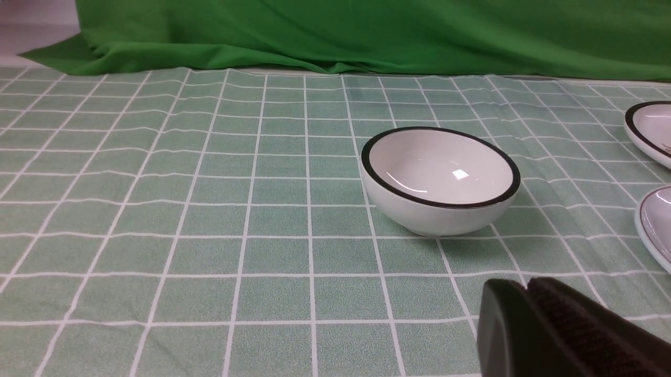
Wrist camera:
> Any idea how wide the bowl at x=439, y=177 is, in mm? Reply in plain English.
Width-wise, the bowl at x=439, y=177 comes in at 110mm.
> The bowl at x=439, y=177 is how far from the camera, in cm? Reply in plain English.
The distance between the lens and the bowl at x=439, y=177 is 38.2cm.
